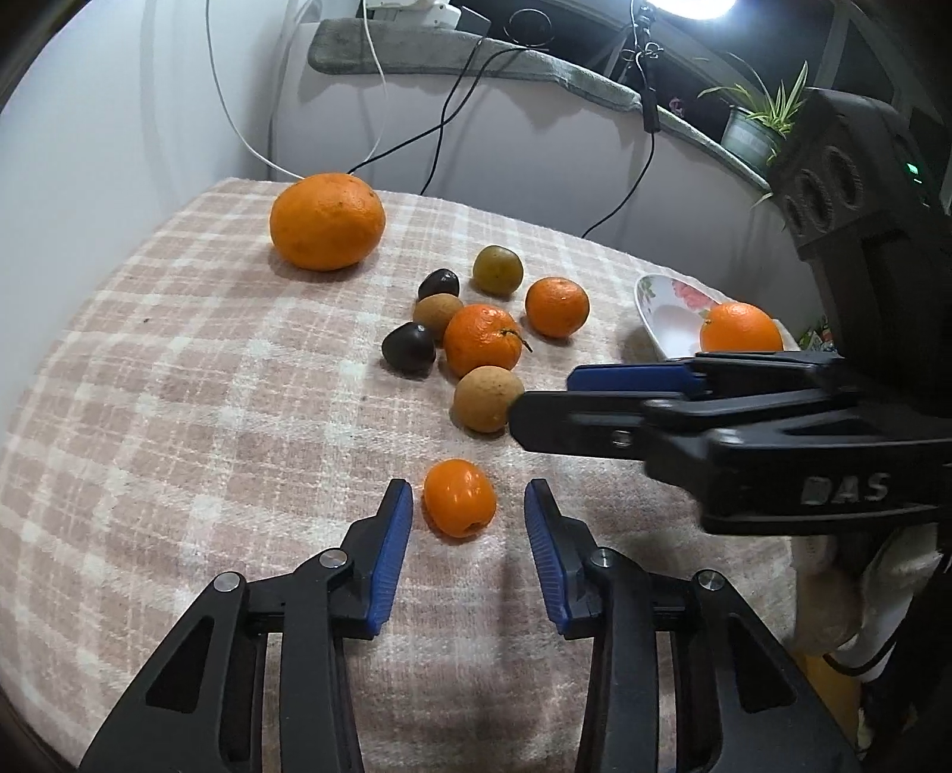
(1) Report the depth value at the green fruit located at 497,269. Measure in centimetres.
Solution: About 21.8 cm.
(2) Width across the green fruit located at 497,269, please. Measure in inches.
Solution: About 1.3 in.
